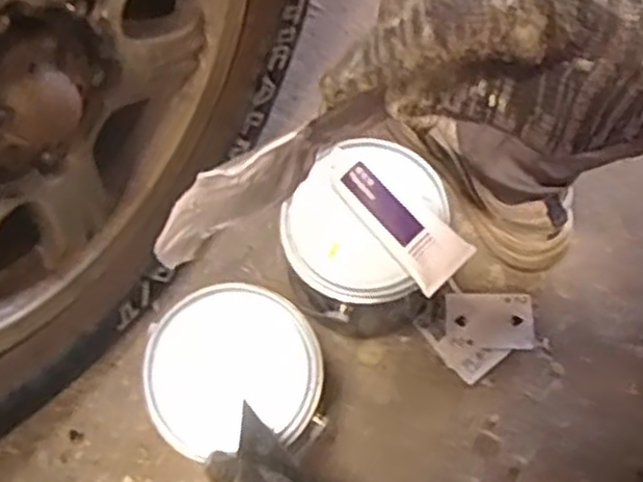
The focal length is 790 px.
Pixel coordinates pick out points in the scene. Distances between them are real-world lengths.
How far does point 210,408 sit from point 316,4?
52.3 cm

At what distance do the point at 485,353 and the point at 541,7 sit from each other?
22.10 inches

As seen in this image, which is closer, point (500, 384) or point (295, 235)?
point (295, 235)

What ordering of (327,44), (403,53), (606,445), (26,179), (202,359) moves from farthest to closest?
(327,44) > (606,445) > (202,359) > (26,179) > (403,53)

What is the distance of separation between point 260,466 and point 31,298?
0.246 m

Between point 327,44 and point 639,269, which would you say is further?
point 327,44

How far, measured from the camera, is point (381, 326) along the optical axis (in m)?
0.801

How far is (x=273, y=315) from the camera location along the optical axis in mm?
649

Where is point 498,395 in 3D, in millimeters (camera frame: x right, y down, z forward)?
(172, 150, 777)

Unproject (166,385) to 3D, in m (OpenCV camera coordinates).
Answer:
(-0.125, 0.117, 0.633)

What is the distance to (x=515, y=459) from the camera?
29.78 inches

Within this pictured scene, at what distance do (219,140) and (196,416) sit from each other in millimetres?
261

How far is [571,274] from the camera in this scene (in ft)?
2.663

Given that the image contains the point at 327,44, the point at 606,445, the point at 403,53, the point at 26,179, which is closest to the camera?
the point at 403,53

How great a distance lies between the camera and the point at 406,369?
31.00 inches

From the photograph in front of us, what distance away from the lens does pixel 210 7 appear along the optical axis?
2.101ft

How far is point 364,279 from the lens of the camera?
0.662m

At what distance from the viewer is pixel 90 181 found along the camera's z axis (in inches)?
24.46

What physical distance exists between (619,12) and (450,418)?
1.833 feet

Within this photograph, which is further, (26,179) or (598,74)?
(26,179)

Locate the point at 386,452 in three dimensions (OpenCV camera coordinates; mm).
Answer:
(63, 203, 762)

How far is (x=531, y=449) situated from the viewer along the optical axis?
75.8cm
